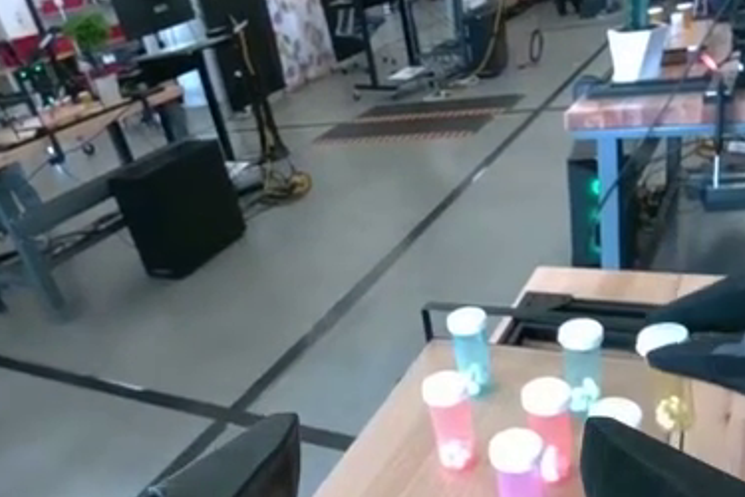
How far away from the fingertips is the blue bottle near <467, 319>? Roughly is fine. 13 in.
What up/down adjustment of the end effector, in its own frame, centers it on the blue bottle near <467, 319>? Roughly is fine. Down by 3 in.
